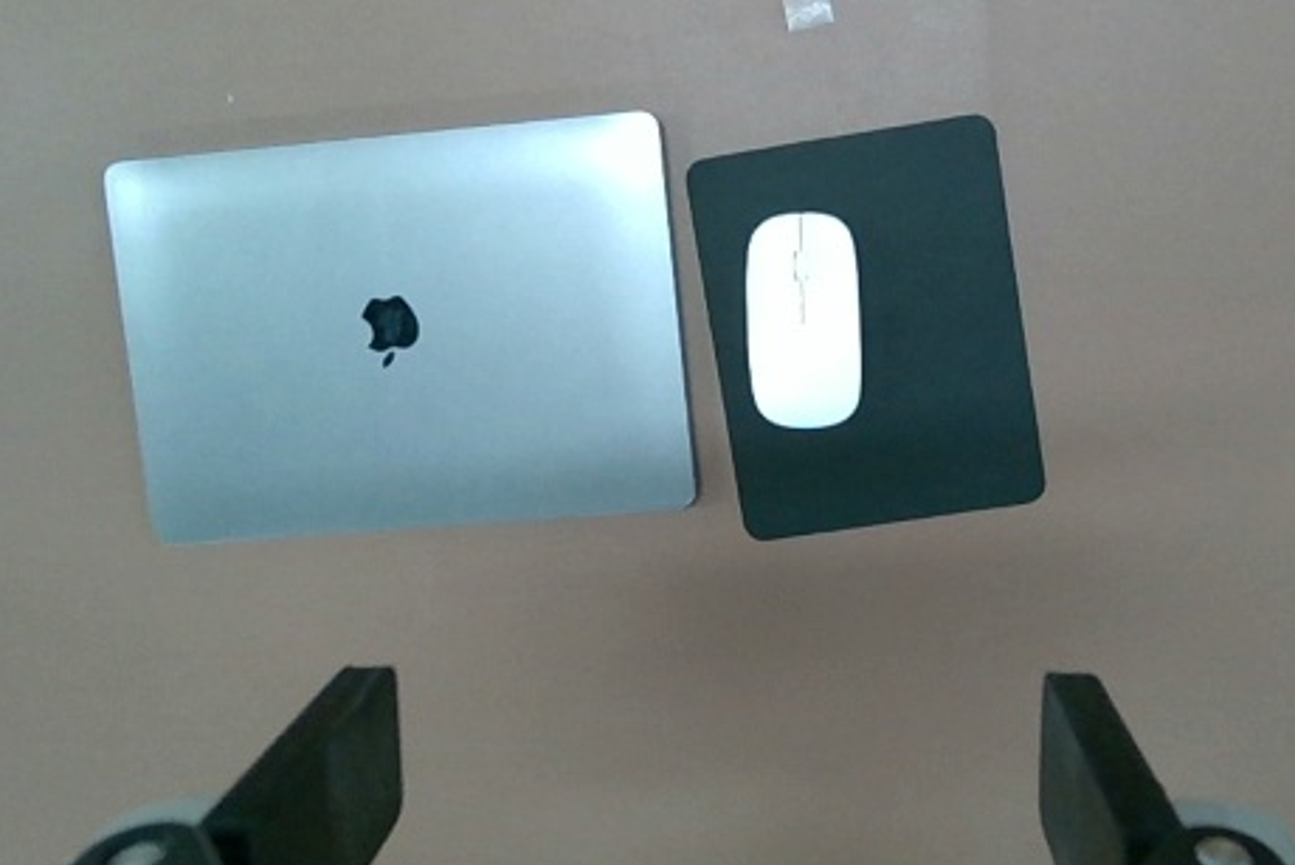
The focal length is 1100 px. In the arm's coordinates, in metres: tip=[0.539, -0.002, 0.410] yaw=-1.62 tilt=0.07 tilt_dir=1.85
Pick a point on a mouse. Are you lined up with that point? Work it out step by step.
Mouse: at (803, 316)
Going straight down, the gripper lands at: (824, 318)
Error right in the image ≈ -0.011 m
Error up in the image ≈ 0.000 m
Image right, in the arm's axes = (cos(yaw), sin(yaw)) = (cos(-1.62), sin(-1.62)) = (-0.049, -0.999)
Image up, in the arm's axes = (-sin(yaw), cos(yaw)) = (0.999, -0.049)
Move = error right × image right + error up × image up = -0.011 × (-0.049, -0.999) + 0.000 × (0.999, -0.049) = (0.001, 0.011) m
Goal = tip + move = (0.539, -0.002) + (0.001, 0.011) = (0.540, 0.009) m
Length of the move = √(0.001² + 0.011²) = 0.011 m
Lined up (within 0.02 m)? 0.011 < 0.02, so yes
